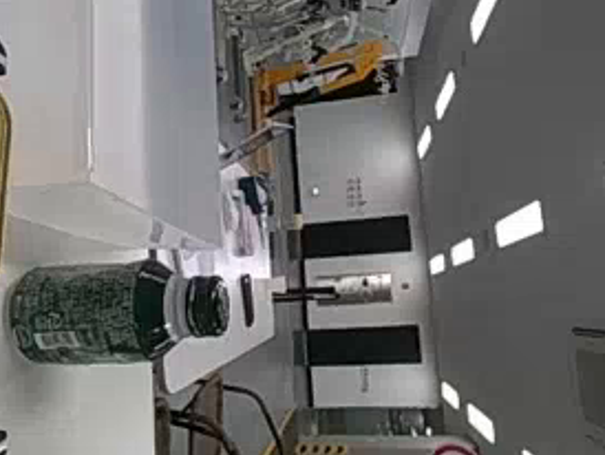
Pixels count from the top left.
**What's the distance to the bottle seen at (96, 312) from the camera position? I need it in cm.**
Estimated at 28.1 cm.

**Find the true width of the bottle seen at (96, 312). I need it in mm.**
Probably around 58 mm.

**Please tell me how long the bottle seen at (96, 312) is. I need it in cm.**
Roughly 13.4 cm.

